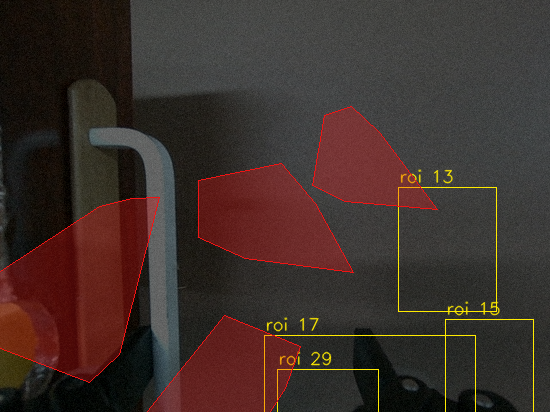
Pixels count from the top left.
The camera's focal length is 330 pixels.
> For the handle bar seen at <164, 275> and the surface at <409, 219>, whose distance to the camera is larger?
The surface at <409, 219>.
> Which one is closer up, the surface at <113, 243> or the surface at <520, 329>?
The surface at <113, 243>.
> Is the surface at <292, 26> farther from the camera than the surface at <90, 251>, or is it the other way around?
The surface at <292, 26>.
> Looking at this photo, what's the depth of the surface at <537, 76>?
~24.0 cm.
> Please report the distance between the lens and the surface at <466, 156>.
~25.1 cm.
